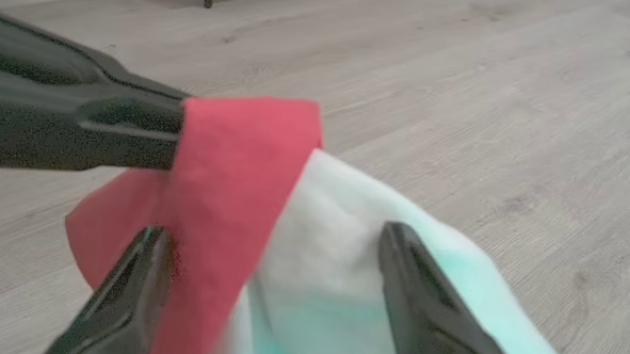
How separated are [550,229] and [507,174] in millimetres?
144

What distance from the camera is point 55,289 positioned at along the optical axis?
65.9 centimetres

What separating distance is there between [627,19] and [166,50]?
1.67 meters

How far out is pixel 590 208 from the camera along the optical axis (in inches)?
41.11

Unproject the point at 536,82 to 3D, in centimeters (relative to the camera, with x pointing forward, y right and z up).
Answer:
(140.4, 56.5, 24.3)

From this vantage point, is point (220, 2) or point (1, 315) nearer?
point (1, 315)

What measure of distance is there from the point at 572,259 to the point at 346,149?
0.42 meters

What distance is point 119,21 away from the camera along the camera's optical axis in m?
1.19

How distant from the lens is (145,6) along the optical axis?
127.1 cm

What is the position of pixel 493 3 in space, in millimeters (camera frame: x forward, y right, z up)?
(1781, 583, 572)

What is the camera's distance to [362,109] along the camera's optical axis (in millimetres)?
1130

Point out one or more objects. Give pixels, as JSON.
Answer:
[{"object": "clothing", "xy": [270, 273]}]

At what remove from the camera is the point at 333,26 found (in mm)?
1391

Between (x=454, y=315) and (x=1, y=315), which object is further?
(x=1, y=315)

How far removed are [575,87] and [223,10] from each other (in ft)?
3.06

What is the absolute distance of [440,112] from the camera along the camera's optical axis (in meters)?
1.18

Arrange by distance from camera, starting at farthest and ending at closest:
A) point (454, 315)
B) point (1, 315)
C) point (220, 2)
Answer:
1. point (220, 2)
2. point (1, 315)
3. point (454, 315)

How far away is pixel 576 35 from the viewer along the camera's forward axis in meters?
1.72
